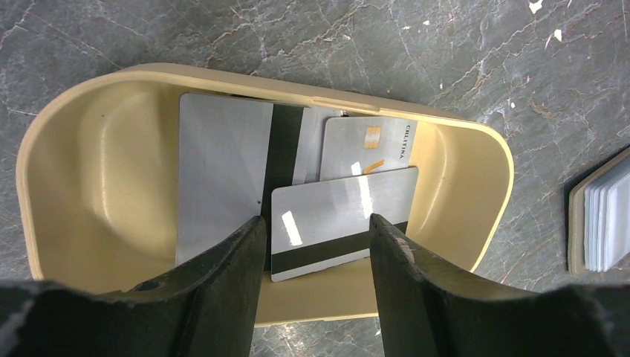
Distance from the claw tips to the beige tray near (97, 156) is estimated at 9.5 cm.
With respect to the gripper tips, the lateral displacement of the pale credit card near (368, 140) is 2.6 cm to the right.
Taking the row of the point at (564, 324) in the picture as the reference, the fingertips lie above it.
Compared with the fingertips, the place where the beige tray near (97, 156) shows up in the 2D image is higher.
